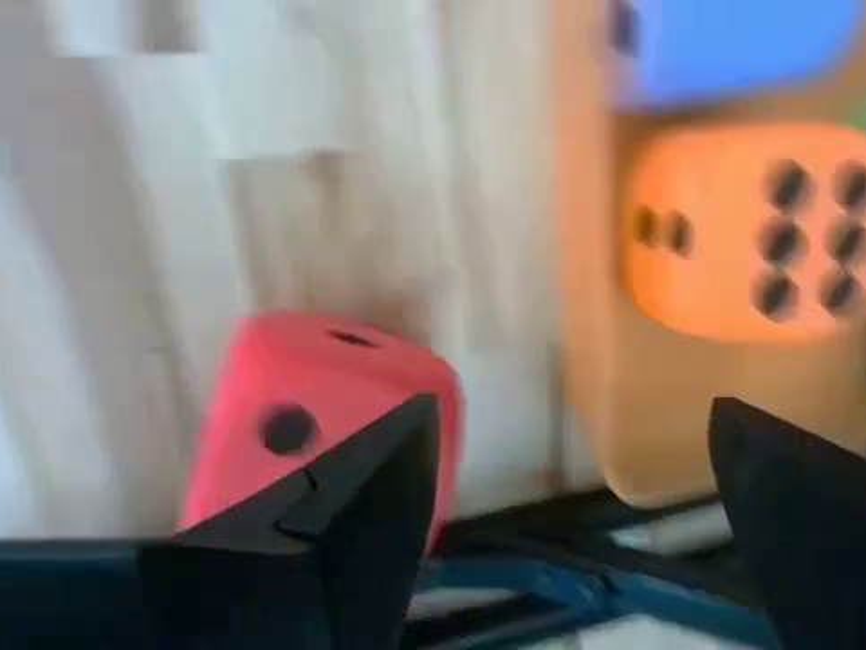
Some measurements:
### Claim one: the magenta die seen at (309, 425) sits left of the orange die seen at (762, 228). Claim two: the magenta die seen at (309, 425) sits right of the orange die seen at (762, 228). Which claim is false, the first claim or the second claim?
the second claim

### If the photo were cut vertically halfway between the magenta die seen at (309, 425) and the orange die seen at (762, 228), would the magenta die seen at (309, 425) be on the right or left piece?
left

